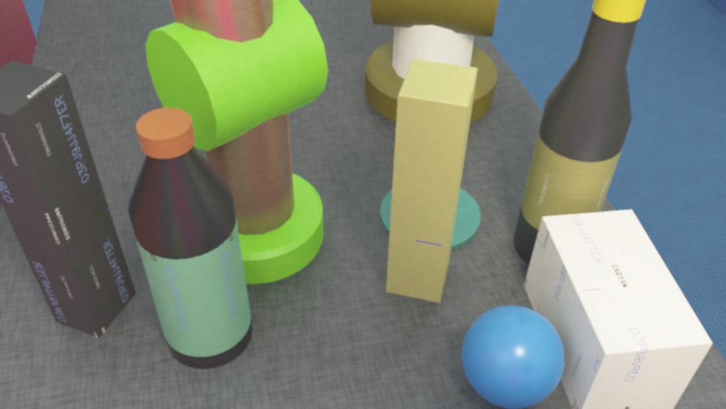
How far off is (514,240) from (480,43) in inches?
13.29

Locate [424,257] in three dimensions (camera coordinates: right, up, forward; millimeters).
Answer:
(45, -39, 504)

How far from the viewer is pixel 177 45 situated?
0.418 metres

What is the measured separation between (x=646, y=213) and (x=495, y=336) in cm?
131.6

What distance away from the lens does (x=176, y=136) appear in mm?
372

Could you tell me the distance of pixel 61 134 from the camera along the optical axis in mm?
411

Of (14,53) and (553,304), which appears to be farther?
(14,53)

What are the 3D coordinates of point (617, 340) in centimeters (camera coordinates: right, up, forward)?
(15.4, -8.2, 41.7)

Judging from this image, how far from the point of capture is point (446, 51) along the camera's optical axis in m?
0.667

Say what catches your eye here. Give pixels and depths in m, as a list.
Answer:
- bottle (582, 125): 0.465 m
- box (427, 174): 0.452 m
- ball (513, 356): 0.427 m

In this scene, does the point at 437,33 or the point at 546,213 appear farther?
the point at 437,33

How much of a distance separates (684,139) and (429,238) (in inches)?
62.09

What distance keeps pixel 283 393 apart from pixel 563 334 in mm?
196

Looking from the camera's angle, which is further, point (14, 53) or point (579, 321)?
point (14, 53)

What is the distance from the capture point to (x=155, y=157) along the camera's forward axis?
1.240 ft

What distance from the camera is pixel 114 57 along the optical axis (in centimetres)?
79.1

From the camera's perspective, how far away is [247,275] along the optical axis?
53.3 centimetres

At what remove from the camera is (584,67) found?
455mm
